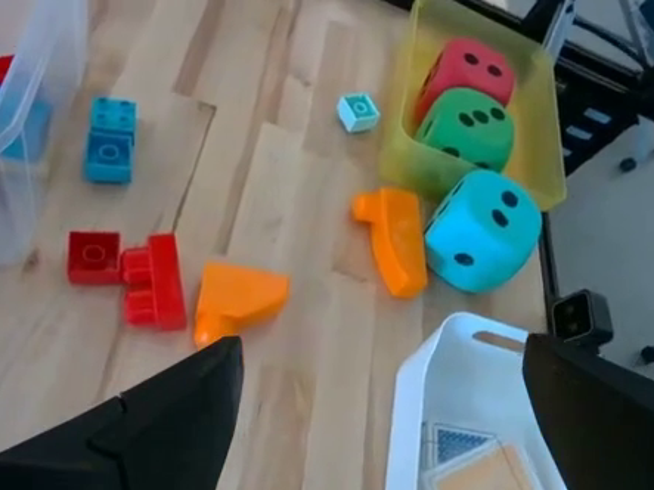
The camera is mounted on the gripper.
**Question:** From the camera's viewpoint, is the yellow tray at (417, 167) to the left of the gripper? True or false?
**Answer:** False

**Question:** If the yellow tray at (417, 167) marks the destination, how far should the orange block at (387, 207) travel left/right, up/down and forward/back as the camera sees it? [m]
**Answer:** Right 0.030 m; up 0.041 m; forward 0.026 m

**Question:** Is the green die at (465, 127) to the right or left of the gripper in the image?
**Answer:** Right

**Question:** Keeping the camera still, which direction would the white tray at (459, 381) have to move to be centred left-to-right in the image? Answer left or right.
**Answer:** Left

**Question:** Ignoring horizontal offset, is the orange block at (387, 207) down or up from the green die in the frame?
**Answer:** Down

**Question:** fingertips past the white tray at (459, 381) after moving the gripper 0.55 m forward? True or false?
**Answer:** True

